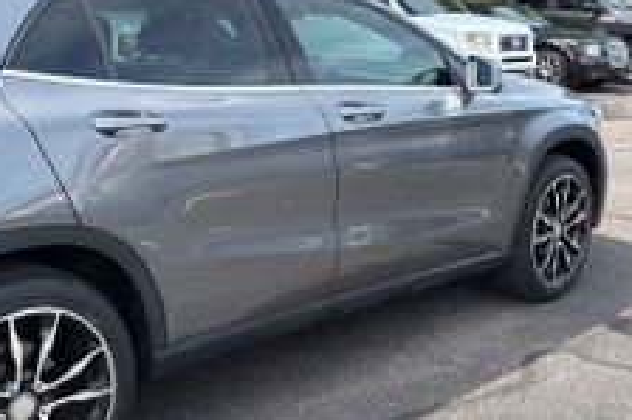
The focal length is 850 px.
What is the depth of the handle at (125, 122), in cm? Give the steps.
Endpoints: (92, 124), (168, 121)
Physical span ≈ 20.2 cm
Apparent span = √((168 − 92)² + (124 − 121)²) = 76 px
Depth = focal length × physical span / apparent span = 850 × 20.2 / 76 = 225.9 cm
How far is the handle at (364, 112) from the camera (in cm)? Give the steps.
Endpoints: (339, 112), (384, 113)
Physical span ≈ 15.5 cm
Apparent span = √((384 − 339)² + (113 − 112)²) = 45 px
Depth = focal length × physical span / apparent span = 850 × 15.5 / 45 = 292.8 cm
